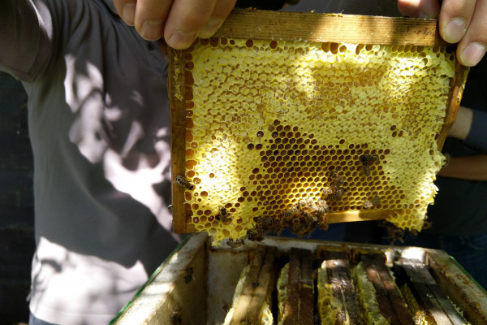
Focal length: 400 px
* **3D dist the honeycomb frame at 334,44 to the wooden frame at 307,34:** 2.6 centimetres
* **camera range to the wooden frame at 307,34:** 30.0 centimetres
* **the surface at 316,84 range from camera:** 32.1 centimetres
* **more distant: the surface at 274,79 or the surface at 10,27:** the surface at 10,27
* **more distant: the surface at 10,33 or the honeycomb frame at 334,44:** the surface at 10,33
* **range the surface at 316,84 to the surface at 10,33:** 29.7 centimetres
